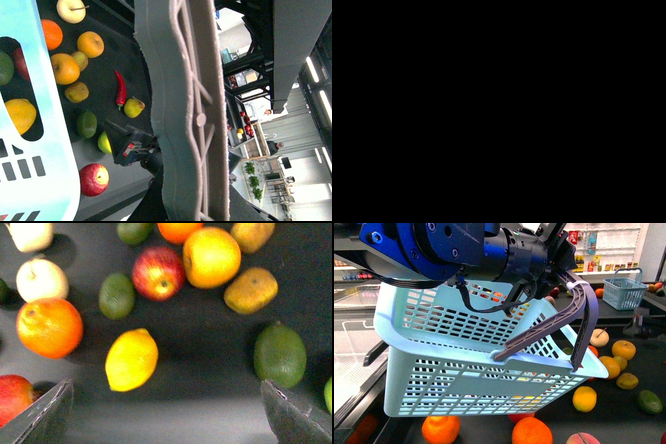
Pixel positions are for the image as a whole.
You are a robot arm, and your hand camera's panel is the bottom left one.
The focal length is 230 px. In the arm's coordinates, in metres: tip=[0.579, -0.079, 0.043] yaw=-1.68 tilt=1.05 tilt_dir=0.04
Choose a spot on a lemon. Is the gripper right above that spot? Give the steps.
Lemon: at (131, 359)
Going straight down, the gripper lands at: (195, 438)
Offset right in the picture ≈ -0.068 m
Offset up in the picture ≈ 0.090 m
Picture right, in the arm's axes = (cos(yaw), sin(yaw)) = (cos(-1.68), sin(-1.68)) = (-0.109, -0.994)
Picture up, in the arm's axes = (-sin(yaw), cos(yaw)) = (0.994, -0.109)
Move = offset right * picture right + offset up * picture up = -0.068 * (-0.109, -0.994) + 0.090 * (0.994, -0.109) = (0.097, 0.058) m
Target = tip + move = (0.579, -0.079) + (0.097, 0.058) = (0.676, -0.021) m
Distance to move = sqrt(0.097^2 + 0.058^2) = 0.113 m
Lined up (within 0.02 m)? 0.113 >= 0.02, so no
